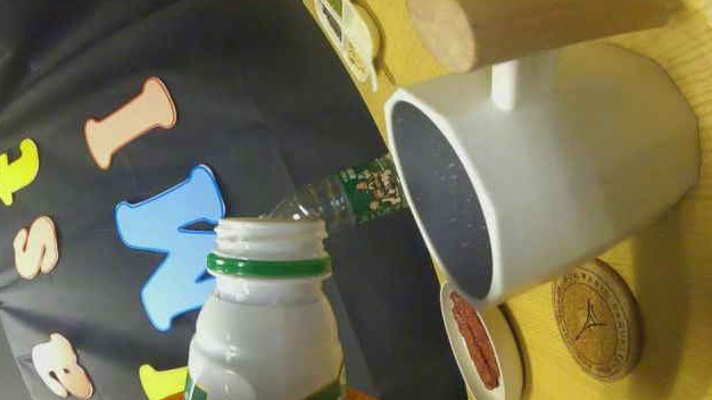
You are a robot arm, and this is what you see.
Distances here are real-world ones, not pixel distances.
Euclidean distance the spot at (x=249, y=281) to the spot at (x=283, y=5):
87.7 centimeters
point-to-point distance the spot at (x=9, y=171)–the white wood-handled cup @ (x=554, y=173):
120.4 centimeters
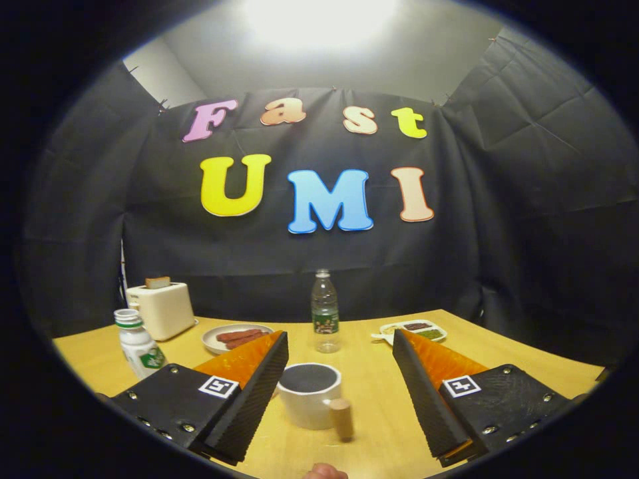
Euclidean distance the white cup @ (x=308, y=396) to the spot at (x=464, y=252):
90.2 centimeters
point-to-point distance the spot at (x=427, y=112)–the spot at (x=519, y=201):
70.6 centimeters
